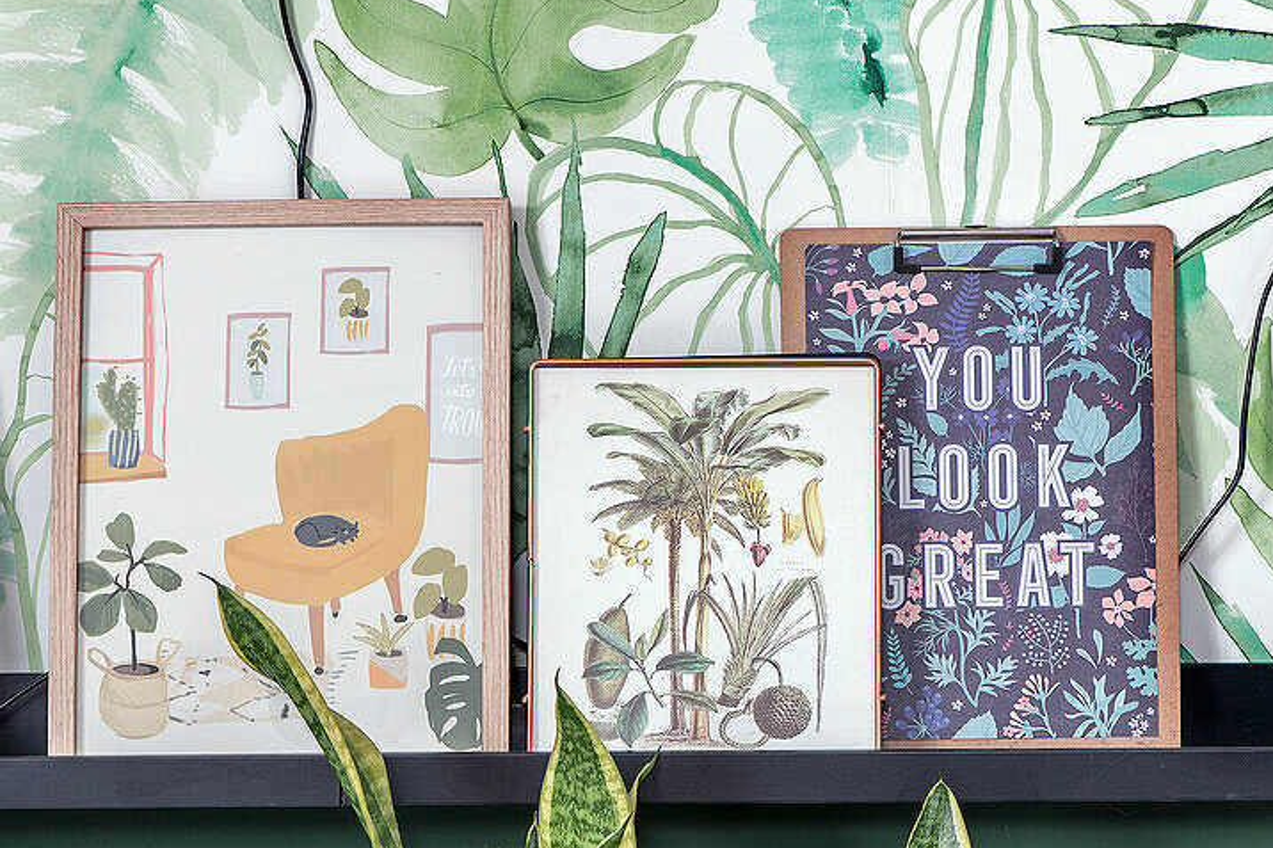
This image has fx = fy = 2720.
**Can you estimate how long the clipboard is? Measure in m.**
0.33

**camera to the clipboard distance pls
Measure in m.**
1.72

